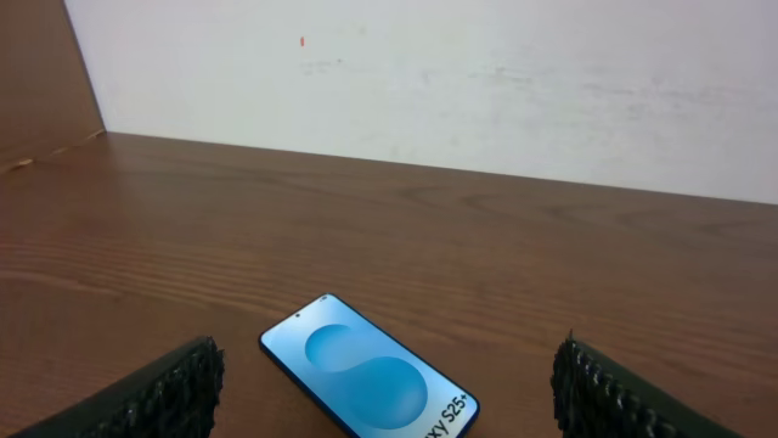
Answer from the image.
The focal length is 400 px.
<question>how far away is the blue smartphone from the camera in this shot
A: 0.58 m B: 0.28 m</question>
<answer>B</answer>
